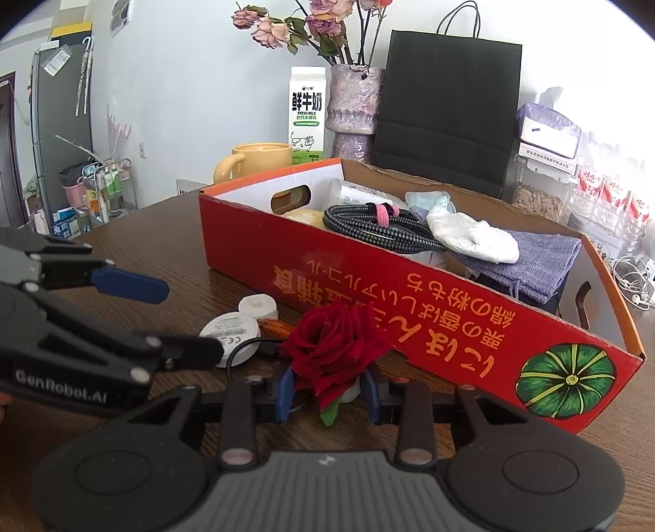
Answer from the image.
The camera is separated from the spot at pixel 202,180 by 42 inches.
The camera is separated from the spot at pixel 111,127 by 54 inches.
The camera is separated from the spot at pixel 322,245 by 7 inches.
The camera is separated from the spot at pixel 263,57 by 26 inches.
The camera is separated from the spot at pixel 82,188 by 57 inches.
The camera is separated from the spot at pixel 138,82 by 41 inches.
